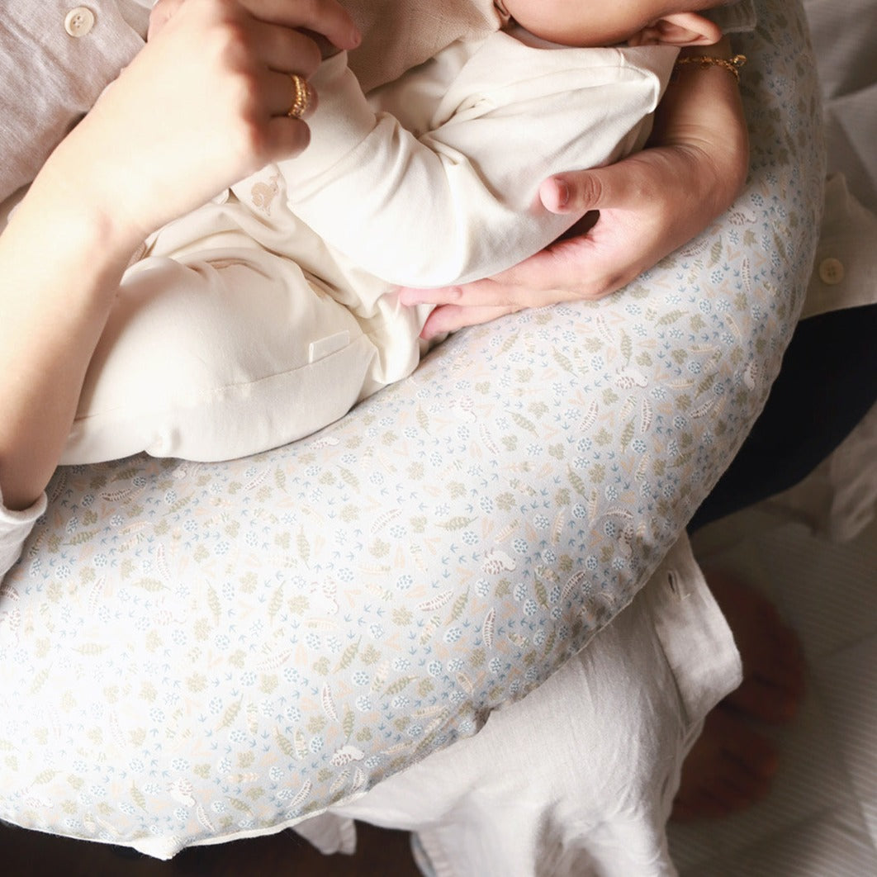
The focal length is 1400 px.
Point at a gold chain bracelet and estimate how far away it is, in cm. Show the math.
Pixel: (716, 62)
Edges: (677, 60), (745, 63)
Span in the image = √((745 - 677)² + (63 - 60)²) = 68 px
True span ≈ 3.6 cm
Distance from the camera = focal length × true span / span in the image = 1400 × 3.6 / 68 = 74.1 cm
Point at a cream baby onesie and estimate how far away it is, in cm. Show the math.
Pixel: (352, 244)
Edges: (62, 460), (667, 47)
Span in the image = √((667 - 62)² + (460 - 47)²) = 733 px
True span ≈ 33.5 cm
Distance from the camera = focal length × true span / span in the image = 1400 × 33.5 / 733 = 64.0 cm
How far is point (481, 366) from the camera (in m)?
0.669
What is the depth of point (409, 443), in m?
0.644
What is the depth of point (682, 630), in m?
0.796
